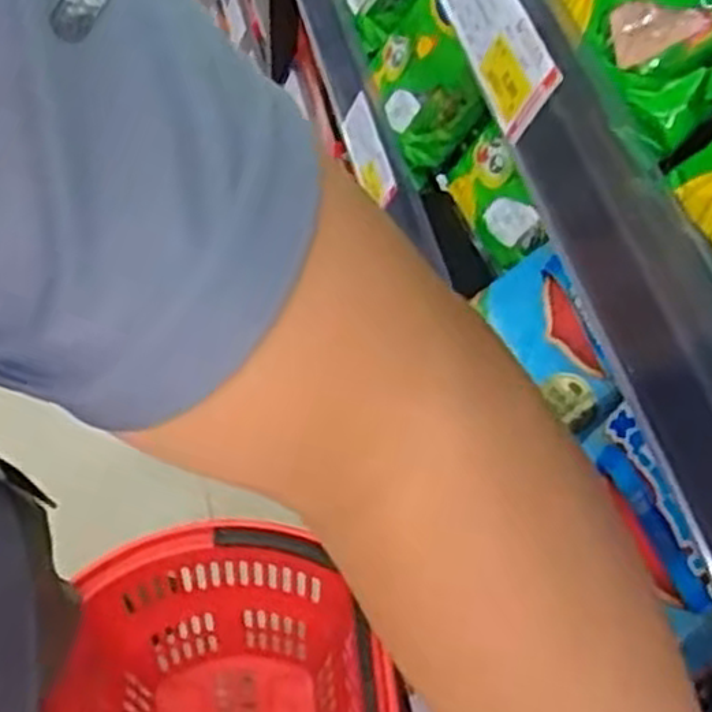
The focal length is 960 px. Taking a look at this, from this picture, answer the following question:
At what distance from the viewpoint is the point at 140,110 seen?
184 millimetres

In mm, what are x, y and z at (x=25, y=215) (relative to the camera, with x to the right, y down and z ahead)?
(-62, -27, 177)

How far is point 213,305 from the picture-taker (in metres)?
0.196

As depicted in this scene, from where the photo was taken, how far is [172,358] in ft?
0.650

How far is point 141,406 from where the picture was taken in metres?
0.206

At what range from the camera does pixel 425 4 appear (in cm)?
66.4

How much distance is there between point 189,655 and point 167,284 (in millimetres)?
1083

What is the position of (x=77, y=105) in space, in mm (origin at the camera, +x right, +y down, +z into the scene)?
(-52, -47, 175)

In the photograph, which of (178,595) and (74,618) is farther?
(178,595)

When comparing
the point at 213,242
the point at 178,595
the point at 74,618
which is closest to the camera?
the point at 213,242

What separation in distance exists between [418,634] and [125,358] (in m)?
0.123

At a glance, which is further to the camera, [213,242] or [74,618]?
[74,618]

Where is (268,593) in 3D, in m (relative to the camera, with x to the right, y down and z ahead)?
(-0.099, 0.259, 1.097)

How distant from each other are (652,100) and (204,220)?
0.220m

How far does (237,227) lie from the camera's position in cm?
19.7

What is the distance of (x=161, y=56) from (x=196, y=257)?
4.1 cm

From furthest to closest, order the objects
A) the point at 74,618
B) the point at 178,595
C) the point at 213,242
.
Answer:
1. the point at 178,595
2. the point at 74,618
3. the point at 213,242

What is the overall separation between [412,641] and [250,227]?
0.441 feet

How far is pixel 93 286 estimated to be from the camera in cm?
18.7

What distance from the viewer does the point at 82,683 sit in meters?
0.949

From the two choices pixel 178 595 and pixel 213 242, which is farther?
pixel 178 595

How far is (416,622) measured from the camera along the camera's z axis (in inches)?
10.52

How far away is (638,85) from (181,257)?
0.225 metres
